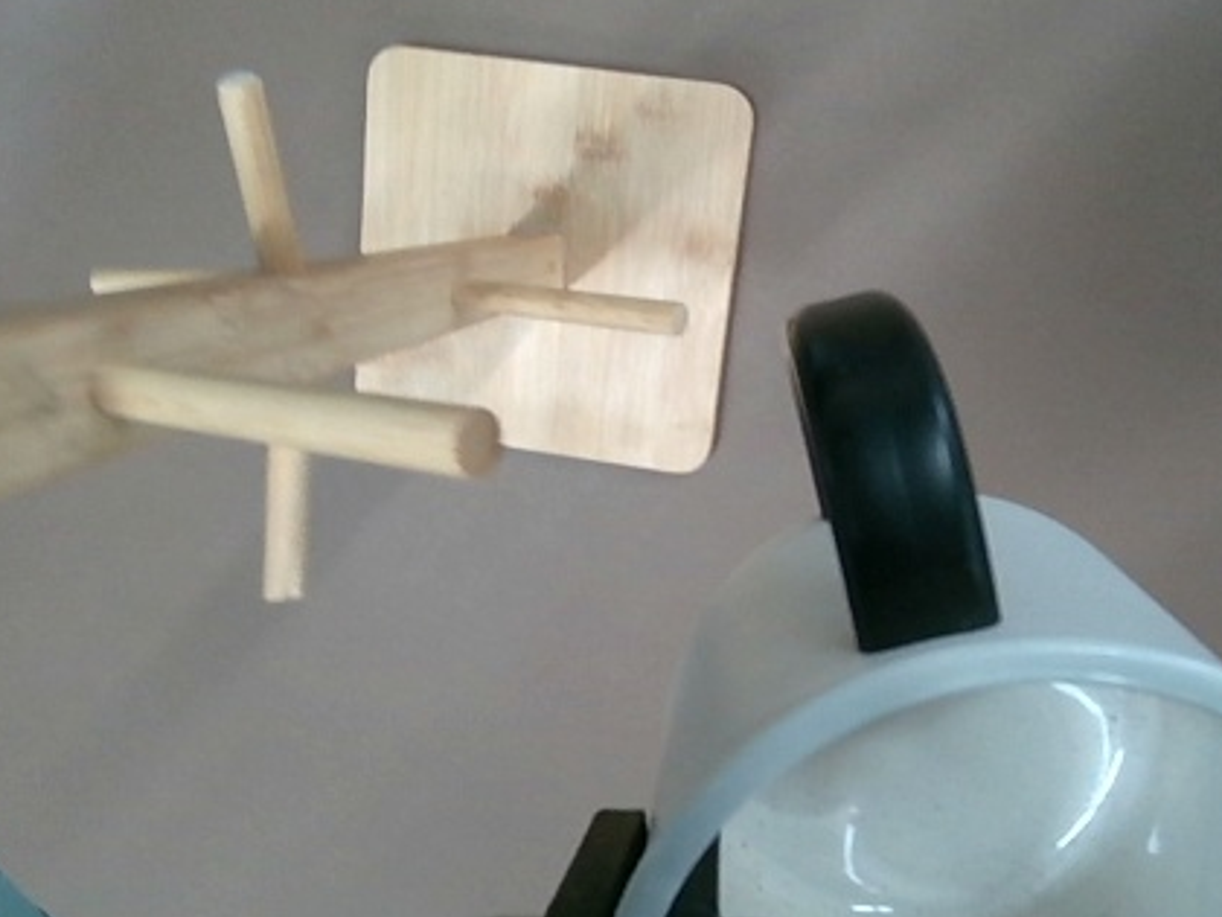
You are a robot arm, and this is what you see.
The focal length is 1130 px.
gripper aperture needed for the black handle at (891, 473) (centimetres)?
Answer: 1.6 cm
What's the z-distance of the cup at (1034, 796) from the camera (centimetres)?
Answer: 19.9 cm
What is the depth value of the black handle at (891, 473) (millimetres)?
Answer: 117 mm
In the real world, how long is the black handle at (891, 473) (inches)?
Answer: 1.5 in
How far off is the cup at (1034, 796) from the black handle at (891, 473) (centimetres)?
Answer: 10.6 cm
